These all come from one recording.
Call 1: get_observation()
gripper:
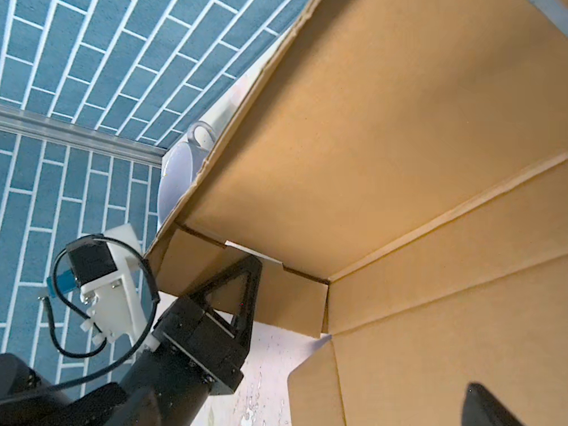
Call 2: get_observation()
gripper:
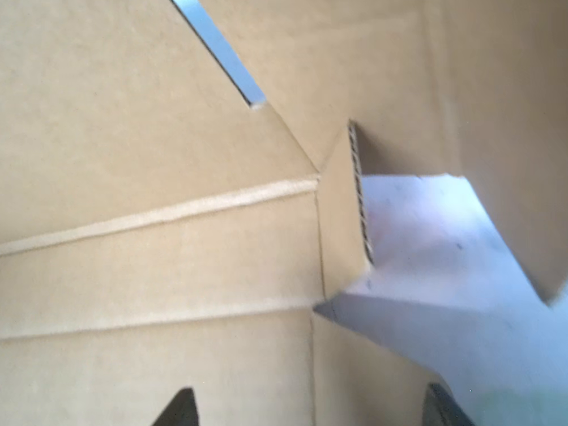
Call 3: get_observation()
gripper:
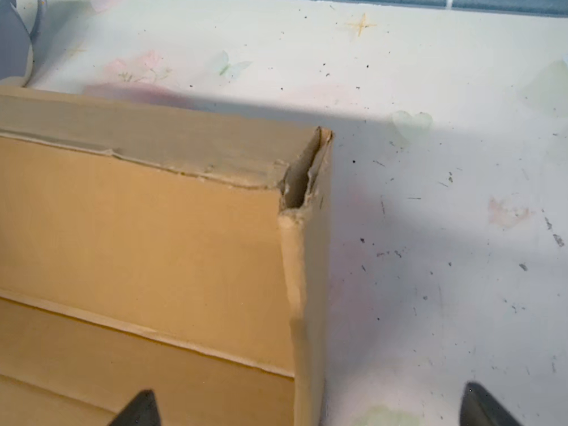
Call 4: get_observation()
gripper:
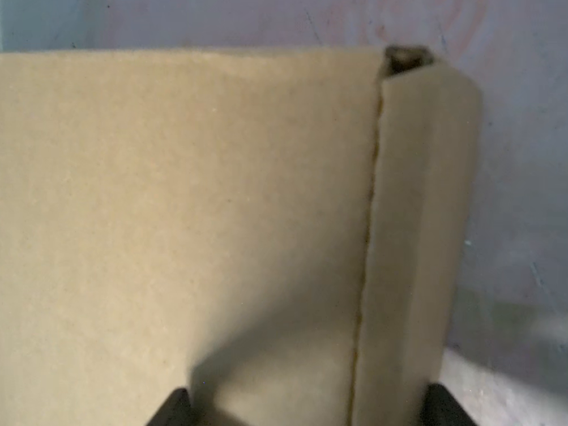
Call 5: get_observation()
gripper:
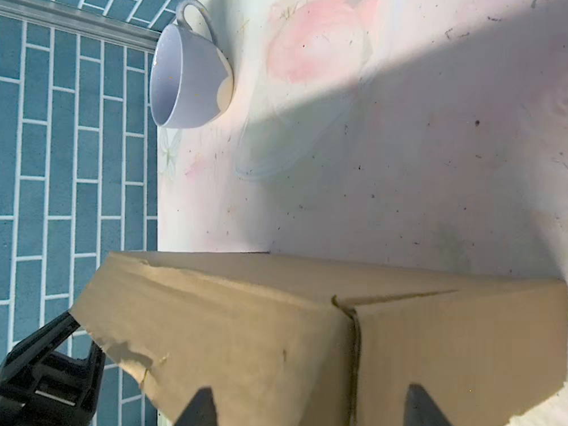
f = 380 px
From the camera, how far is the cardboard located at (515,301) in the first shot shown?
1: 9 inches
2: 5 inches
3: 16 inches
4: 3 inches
1
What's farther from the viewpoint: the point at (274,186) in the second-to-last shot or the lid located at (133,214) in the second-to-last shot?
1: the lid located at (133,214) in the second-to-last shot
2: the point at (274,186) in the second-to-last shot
1
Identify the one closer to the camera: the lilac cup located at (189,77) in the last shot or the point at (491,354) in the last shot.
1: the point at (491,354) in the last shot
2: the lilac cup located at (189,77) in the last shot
1
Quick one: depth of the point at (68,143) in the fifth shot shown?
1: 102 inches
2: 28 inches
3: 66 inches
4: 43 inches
2
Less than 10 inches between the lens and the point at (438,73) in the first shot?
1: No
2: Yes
2
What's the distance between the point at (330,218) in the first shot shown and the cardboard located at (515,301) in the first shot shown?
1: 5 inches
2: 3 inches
1
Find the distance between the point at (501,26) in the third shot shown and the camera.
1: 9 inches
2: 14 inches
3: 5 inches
2
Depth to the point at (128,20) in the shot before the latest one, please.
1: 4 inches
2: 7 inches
2
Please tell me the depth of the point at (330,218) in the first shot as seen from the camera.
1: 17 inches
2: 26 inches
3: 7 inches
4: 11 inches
4
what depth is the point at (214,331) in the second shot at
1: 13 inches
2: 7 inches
2
